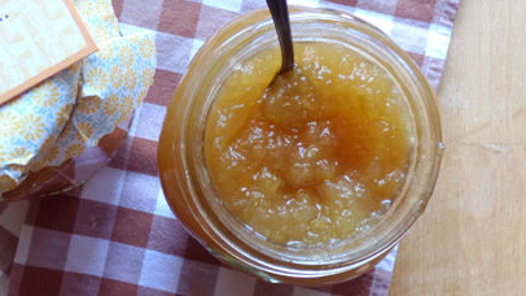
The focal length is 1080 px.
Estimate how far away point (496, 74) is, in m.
0.374
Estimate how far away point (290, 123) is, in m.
0.315
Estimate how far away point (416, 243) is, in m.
0.371
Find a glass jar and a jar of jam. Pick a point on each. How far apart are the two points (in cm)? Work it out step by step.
Glass jar: pixel (200, 186), depth ≈ 31.5 cm
Jar of jam: pixel (301, 147), depth ≈ 31.4 cm
Difference across the image ≈ 3.2 cm
Depth difference = 31.5 - 31.4 = 0.1 cm
Distance = √(difference across the image² + depth difference²) = √(3.2² + 0.1²) = 3.2 cm
